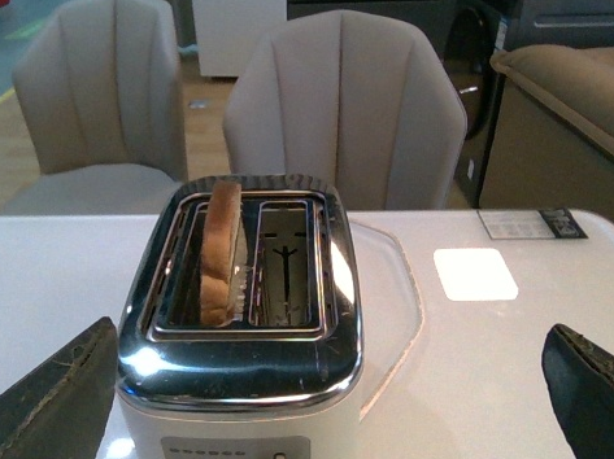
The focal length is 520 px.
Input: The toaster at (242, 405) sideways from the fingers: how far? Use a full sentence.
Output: Taken left-right from the claw, the toaster at (242, 405) is located 1.3 in to the left.
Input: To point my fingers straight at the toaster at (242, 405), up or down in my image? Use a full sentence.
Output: For pointing at the toaster at (242, 405), the required shift in the wrist image is down.
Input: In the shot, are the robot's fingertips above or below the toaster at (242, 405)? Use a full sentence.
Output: In the shot, the robot's fingertips are above the toaster at (242, 405).
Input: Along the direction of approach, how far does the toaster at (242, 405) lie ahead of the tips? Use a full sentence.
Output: The axial distance from the jaws to the toaster at (242, 405) is 4.4 in.
